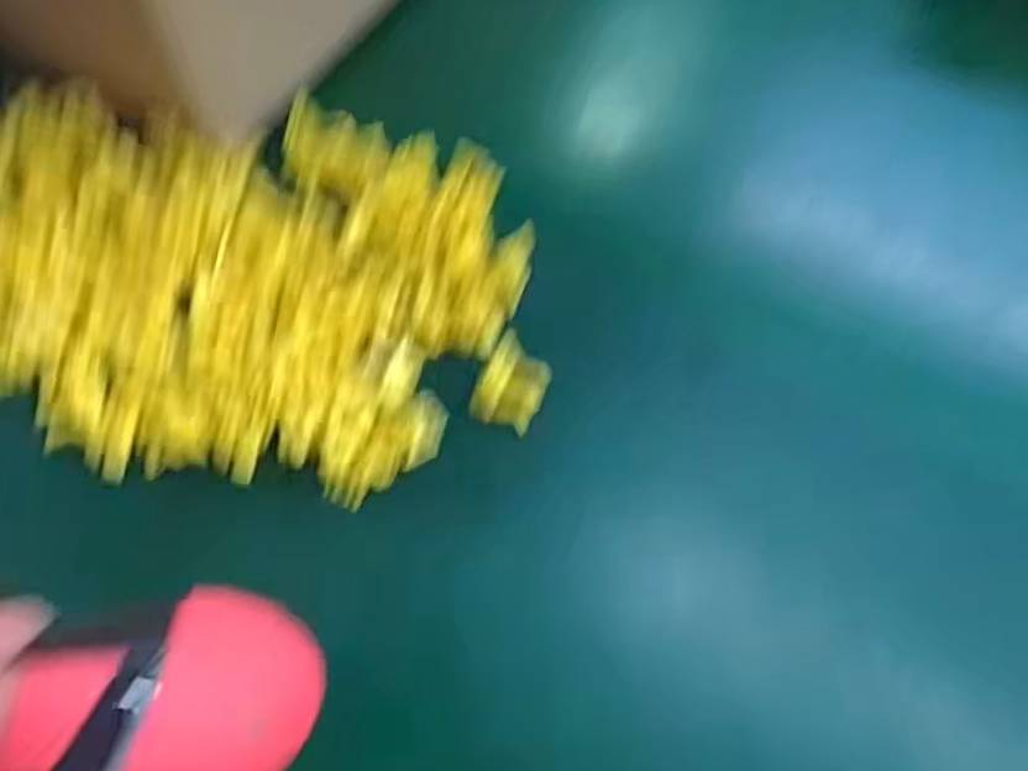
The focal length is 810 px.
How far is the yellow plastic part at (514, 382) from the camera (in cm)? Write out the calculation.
Opposite edges: (515, 332), (475, 417)
Physical span ≈ 4.6 cm
Apparent span = sqrt((515 - 475)^2 + (417 - 332)^2) = 94 px
Depth = focal length * physical span / apparent span = 810 * 4.6 / 94 = 39.6 cm
